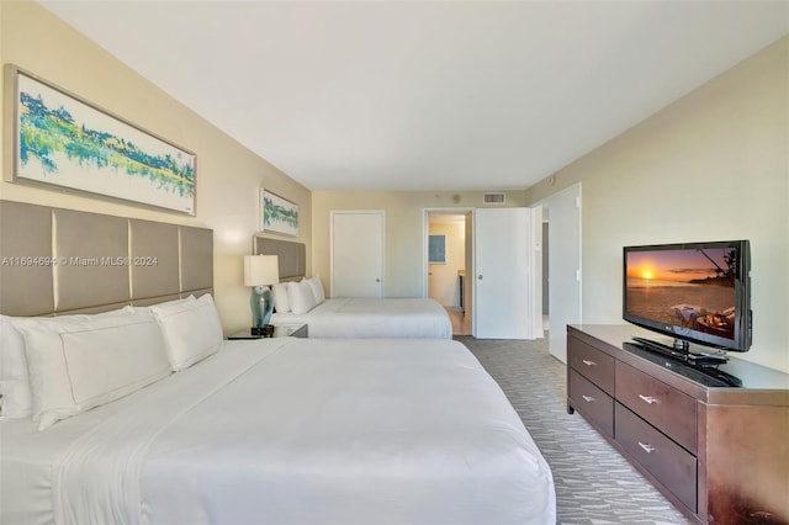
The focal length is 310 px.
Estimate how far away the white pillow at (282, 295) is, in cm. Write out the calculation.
Edges: (279, 282), (282, 313)
Real size ≈ 33.2 cm
Apparent size = √((282 − 279)² + (313 − 282)²) = 31 px
Depth = focal length × real size ÷ apparent size = 310 × 33.2 ÷ 31 = 332.0 cm
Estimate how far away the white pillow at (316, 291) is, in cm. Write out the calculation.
Edges: (312, 276), (322, 302)
Real size ≈ 37.6 cm
Apparent size = √((322 − 312)² + (302 − 276)²) = 28 px
Depth = focal length × real size ÷ apparent size = 310 × 37.6 ÷ 28 = 416.3 cm
